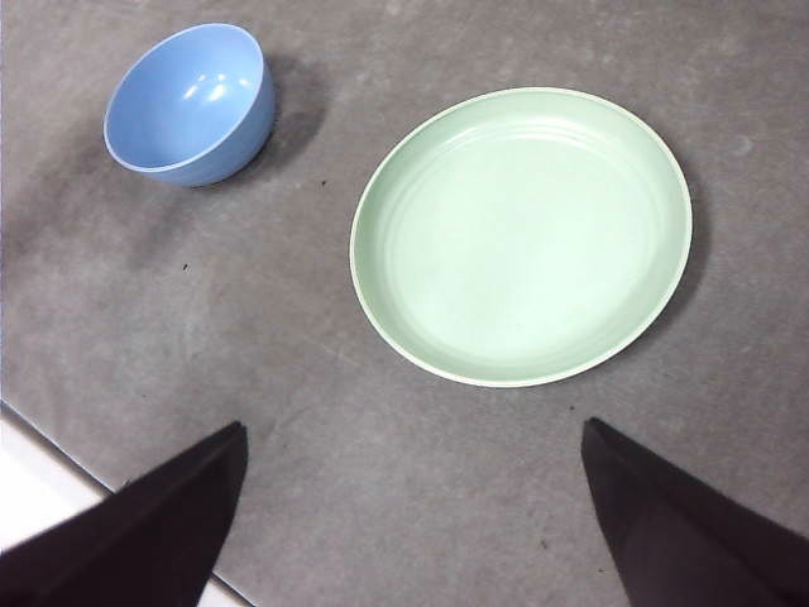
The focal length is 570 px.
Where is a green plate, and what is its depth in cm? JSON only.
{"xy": [521, 234], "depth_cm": 35.8}
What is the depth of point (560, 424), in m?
0.312
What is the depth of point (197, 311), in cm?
41.2
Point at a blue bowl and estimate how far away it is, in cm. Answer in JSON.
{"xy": [191, 105], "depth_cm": 48.3}
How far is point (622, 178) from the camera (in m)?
0.349
